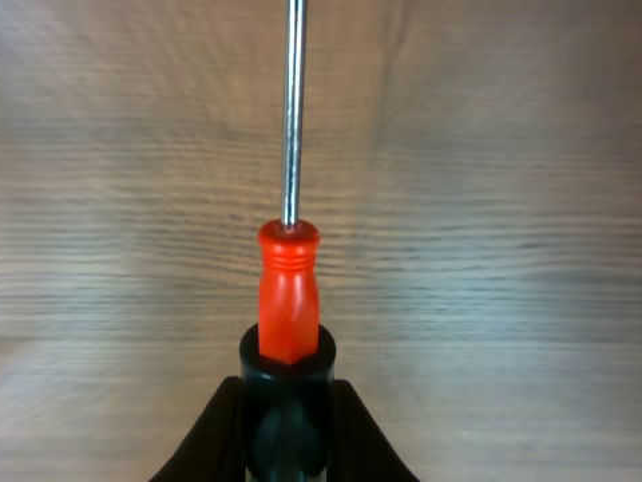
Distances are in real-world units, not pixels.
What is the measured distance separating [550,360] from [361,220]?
0.10 metres

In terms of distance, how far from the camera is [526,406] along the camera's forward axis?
18.7 centimetres

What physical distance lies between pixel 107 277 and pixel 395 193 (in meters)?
0.10

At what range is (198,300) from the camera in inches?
5.68

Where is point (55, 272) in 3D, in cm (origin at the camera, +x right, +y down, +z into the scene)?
(-8.5, 1.0, 13.3)

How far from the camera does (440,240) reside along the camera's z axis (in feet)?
0.47

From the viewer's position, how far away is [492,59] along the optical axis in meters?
0.12

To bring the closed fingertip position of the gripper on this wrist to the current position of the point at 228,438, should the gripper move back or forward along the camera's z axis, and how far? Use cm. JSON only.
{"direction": "back", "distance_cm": 3.0}

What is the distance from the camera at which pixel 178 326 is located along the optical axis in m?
0.15

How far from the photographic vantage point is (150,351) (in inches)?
5.97

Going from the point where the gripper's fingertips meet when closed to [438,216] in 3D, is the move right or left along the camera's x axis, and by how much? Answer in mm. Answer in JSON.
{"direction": "right", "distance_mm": 44}

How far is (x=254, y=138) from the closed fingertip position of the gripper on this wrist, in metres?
0.07

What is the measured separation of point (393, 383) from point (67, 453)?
0.448 feet

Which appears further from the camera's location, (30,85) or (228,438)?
(30,85)

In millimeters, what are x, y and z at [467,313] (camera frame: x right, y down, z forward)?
(52, 26, 160)

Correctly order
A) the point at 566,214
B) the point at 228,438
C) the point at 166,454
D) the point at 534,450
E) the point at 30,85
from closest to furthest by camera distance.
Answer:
the point at 228,438 → the point at 30,85 → the point at 566,214 → the point at 166,454 → the point at 534,450

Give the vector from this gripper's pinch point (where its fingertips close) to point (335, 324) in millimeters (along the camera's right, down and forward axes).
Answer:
(12, -5, 61)

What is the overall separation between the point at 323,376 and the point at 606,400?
0.17 meters

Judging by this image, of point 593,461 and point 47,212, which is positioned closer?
point 47,212

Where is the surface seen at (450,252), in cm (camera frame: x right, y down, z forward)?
(4.2, 0.4, 14.7)

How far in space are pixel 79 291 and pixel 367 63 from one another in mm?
114

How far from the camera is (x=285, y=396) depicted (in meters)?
0.08

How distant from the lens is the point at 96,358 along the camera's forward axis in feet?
0.49

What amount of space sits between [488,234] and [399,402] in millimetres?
78

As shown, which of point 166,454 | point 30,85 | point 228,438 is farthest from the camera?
point 166,454

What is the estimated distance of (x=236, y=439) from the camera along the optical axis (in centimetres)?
6.9

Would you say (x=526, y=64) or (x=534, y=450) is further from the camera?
(x=534, y=450)
